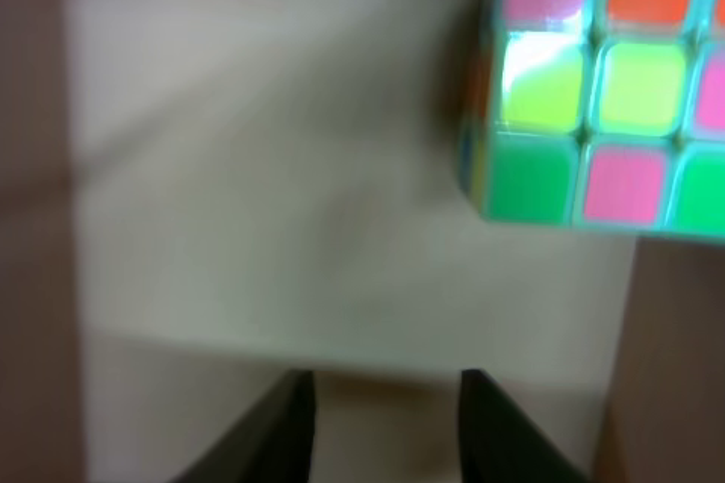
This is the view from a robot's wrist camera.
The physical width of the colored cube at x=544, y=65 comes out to 0.016 meters.
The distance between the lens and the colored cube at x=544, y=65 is 0.095 meters.
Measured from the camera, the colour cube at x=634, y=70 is 0.094 meters away.
